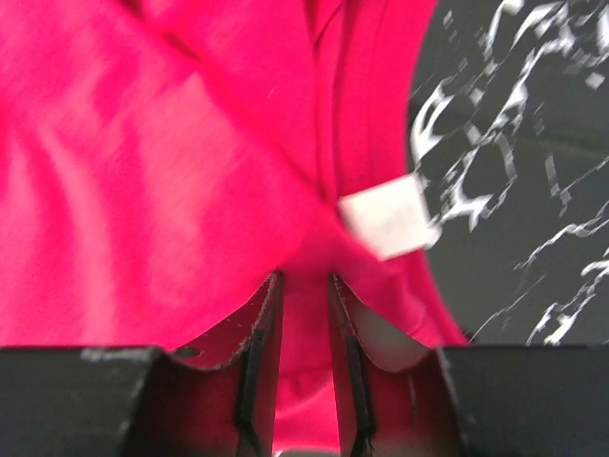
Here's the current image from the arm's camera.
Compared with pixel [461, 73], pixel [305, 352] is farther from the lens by 2.8 cm.
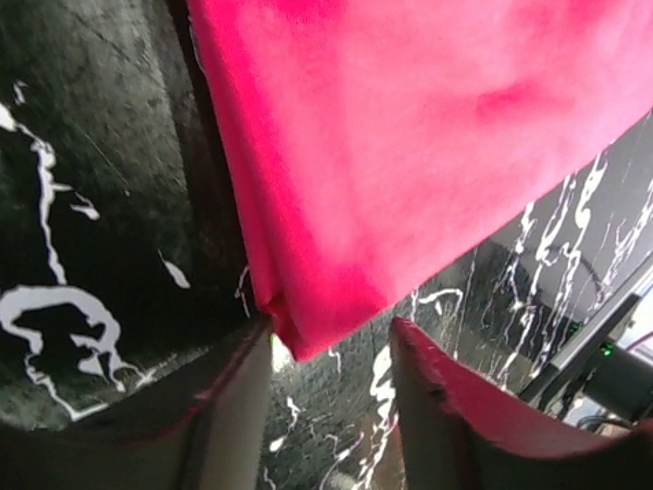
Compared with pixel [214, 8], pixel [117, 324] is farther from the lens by 2.6 cm.
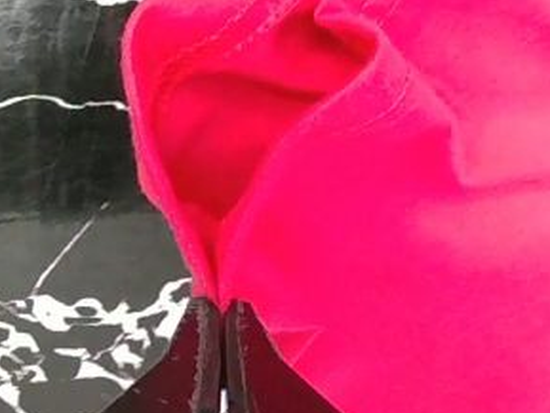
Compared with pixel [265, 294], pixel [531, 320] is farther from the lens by 3.0 cm.
